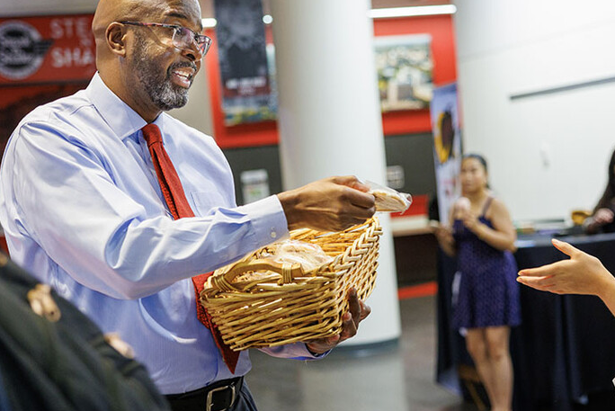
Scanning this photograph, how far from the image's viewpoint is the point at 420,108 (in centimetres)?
1425

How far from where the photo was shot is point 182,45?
208 cm

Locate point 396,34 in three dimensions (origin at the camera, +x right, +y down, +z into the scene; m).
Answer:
(1.28, -2.45, 14.08)

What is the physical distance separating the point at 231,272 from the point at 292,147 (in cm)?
648

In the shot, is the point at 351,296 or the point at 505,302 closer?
the point at 351,296

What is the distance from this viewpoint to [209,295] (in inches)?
71.4

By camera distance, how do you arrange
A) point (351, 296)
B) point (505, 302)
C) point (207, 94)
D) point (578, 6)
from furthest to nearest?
1. point (207, 94)
2. point (578, 6)
3. point (505, 302)
4. point (351, 296)

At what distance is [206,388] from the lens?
6.51 feet

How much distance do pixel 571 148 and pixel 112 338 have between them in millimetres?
7075

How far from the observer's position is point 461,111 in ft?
31.3

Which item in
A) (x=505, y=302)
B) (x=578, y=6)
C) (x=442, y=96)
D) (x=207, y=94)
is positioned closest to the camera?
(x=505, y=302)

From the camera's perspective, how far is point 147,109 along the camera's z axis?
2.10m

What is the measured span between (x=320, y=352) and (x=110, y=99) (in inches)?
26.8

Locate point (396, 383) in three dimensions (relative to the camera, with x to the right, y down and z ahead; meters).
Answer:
(0.65, 1.30, 7.21)

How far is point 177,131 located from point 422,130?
12.3 m

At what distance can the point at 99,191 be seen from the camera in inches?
69.2

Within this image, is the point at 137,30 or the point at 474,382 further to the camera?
the point at 474,382

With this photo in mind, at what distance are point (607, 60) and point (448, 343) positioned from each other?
2481 mm

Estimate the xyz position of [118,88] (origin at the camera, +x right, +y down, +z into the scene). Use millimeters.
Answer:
(-400, -248, 2106)

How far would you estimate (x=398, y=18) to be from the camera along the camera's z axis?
14.1 m

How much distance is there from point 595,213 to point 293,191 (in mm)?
5070

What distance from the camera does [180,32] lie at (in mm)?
2094

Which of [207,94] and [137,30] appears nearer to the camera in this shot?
[137,30]
